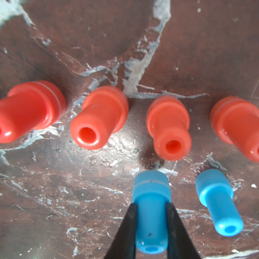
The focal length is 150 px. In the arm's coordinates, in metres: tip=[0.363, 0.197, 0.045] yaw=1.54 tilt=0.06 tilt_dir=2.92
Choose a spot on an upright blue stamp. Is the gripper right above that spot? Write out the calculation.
Upright blue stamp: pixel (151, 190)
Spot straight below the gripper: (151, 210)
Error right in the picture ~ 0.000 m
Error up in the picture ~ 0.014 m
Picture right, in the arm's axes = (cos(yaw), sin(yaw)) = (cos(1.54), sin(1.54)) = (0.031, 1.000)
Picture up, in the arm's axes = (-sin(yaw), cos(yaw)) = (-1.000, 0.031)
Move = error right * picture right + error up * picture up = 0.000 * (0.031, 1.000) + 0.014 * (-1.000, 0.031) = (-0.014, 0.000) m
Target = tip + move = (0.363, 0.197) + (-0.014, 0.000) = (0.349, 0.197) m
Length of the move = sqrt((-0.014)**2 + 0.000**2) = 0.014 m
Lined up (within 0.02 m)? 0.014 < 0.02, so yes
